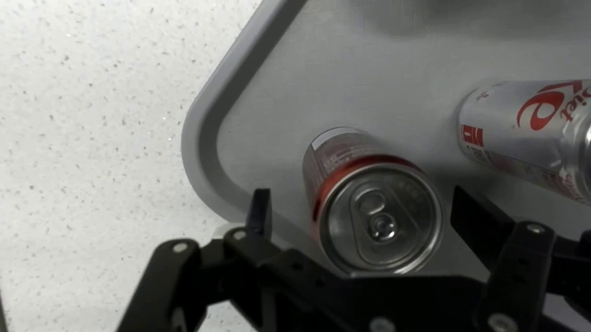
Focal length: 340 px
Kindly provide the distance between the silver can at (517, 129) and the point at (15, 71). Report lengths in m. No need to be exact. 0.31 m
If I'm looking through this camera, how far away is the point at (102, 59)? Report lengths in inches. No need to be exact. 9 in
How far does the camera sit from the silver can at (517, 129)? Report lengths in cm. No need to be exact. 18 cm
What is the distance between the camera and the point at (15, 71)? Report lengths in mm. 222 mm
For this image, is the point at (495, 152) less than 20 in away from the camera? yes
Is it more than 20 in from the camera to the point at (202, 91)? no
